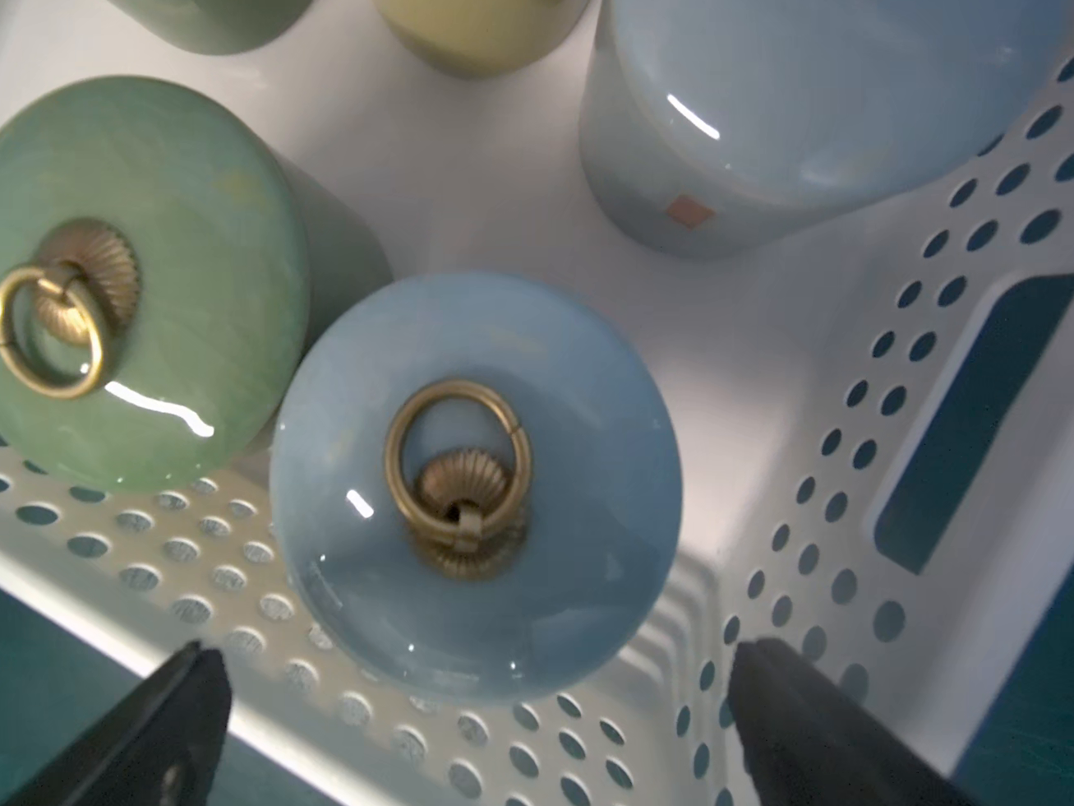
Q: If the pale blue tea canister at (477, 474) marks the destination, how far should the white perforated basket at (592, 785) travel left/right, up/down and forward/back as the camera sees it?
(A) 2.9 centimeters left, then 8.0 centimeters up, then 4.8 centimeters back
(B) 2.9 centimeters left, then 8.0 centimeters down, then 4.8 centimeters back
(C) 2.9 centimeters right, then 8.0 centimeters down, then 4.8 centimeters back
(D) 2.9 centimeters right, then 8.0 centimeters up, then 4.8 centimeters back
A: (A) 2.9 centimeters left, then 8.0 centimeters up, then 4.8 centimeters back
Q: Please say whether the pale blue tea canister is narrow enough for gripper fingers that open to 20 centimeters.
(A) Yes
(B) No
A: (A) Yes
